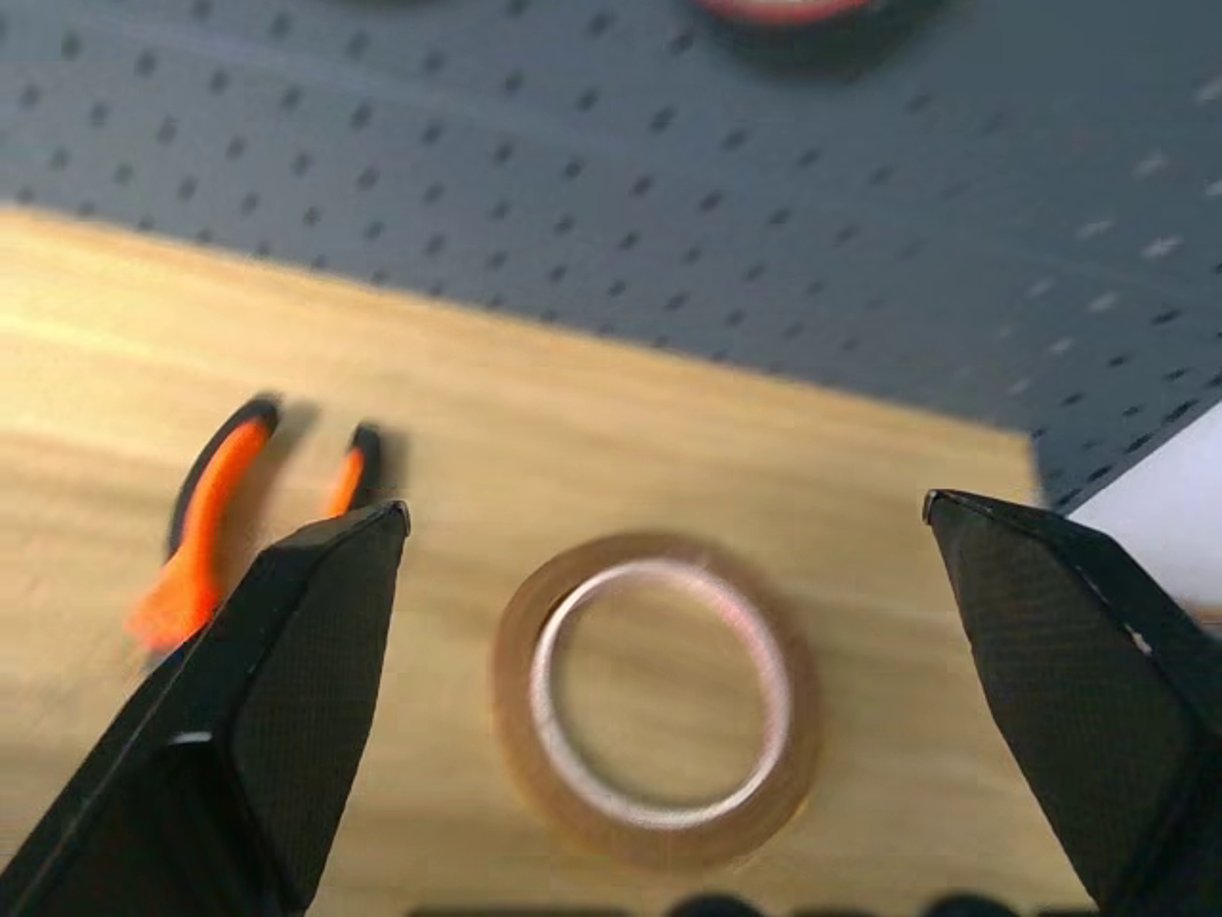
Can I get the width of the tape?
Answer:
10.8 cm
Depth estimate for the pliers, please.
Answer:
21.8 cm from the camera.
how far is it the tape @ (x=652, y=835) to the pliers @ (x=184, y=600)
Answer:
15.4 cm
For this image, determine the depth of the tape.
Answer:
I'd estimate 22.3 cm.
